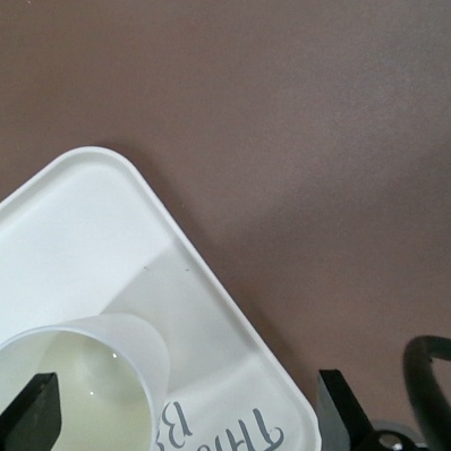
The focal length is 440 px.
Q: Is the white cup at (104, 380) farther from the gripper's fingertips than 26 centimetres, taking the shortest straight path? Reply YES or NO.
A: NO
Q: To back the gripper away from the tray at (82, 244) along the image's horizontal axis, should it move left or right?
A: right
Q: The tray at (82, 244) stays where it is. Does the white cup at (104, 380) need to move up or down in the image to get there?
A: up
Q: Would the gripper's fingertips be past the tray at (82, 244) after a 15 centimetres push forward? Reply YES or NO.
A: YES
